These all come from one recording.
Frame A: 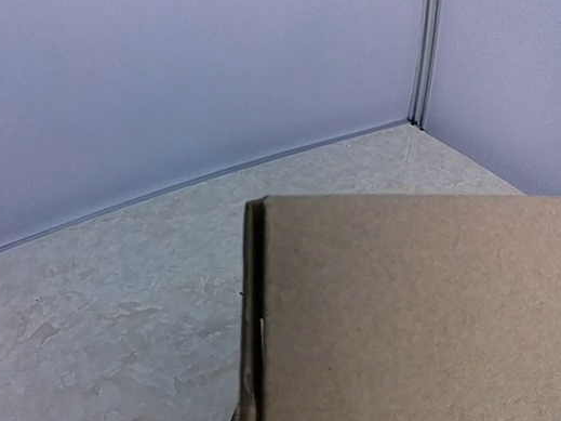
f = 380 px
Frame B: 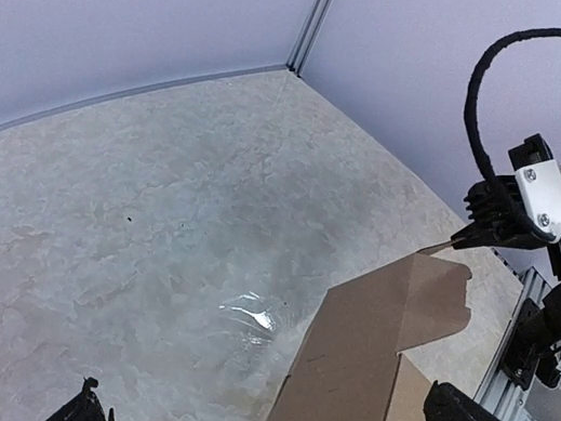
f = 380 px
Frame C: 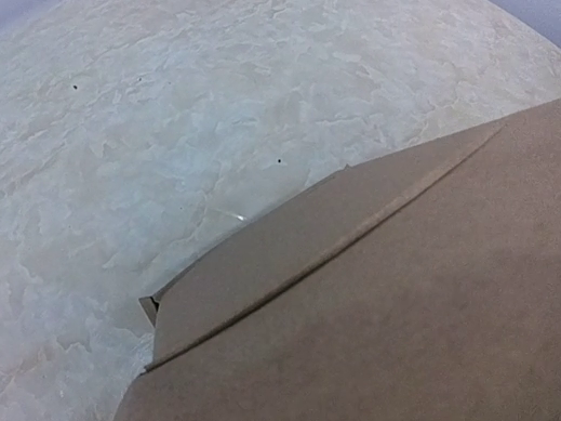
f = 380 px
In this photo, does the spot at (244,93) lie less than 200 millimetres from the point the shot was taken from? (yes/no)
no

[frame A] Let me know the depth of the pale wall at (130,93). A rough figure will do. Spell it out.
five hundred eighteen millimetres

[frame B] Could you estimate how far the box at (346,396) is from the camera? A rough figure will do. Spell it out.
two hundred forty-four millimetres

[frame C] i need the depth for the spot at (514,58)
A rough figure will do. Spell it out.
three hundred forty-six millimetres

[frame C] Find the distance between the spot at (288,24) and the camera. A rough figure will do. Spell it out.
three hundred fifty-two millimetres

